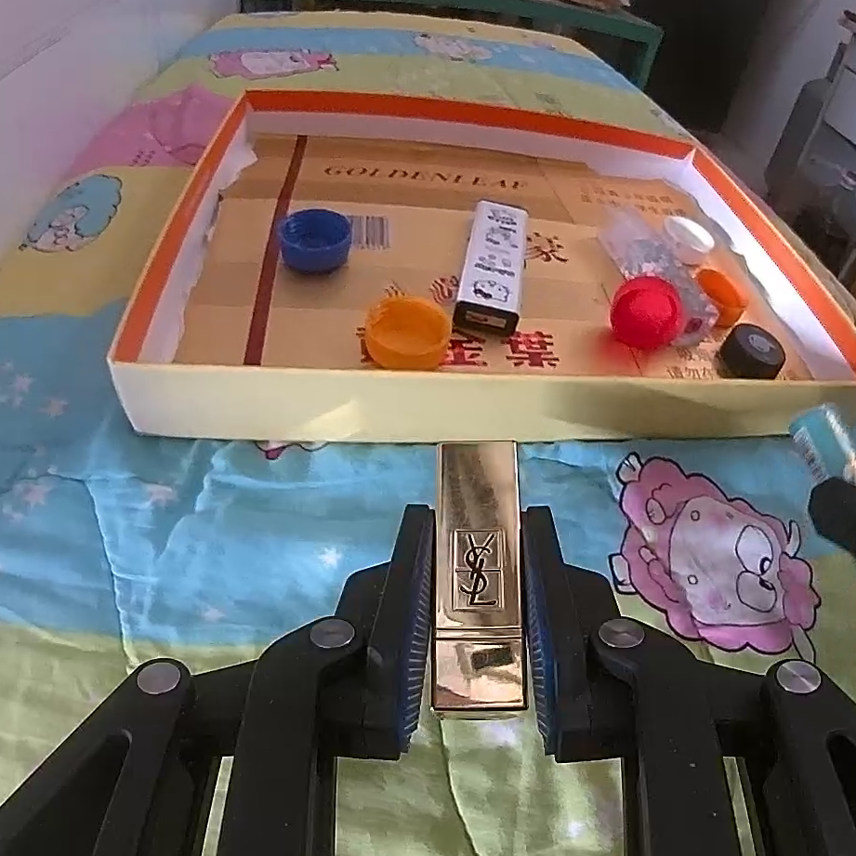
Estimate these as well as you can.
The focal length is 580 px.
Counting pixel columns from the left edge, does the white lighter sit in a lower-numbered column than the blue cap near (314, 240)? no
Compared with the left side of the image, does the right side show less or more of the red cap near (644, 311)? more
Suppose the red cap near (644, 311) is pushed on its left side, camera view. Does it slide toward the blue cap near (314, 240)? no
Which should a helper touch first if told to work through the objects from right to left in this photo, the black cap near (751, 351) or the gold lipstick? the black cap
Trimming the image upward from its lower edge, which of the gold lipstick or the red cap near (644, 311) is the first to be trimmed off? the gold lipstick
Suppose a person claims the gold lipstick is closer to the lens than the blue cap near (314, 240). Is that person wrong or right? right
